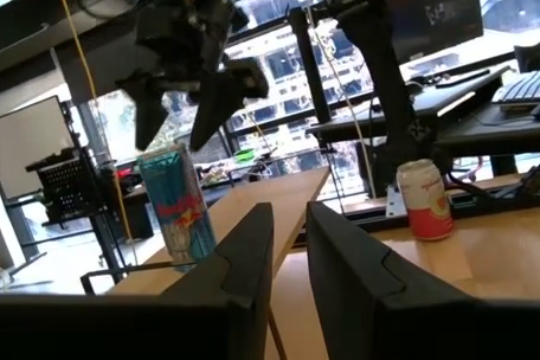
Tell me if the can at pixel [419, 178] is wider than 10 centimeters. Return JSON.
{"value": false}
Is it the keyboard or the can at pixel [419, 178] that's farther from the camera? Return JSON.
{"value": "keyboard"}
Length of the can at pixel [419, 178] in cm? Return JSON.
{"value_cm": 12.8}
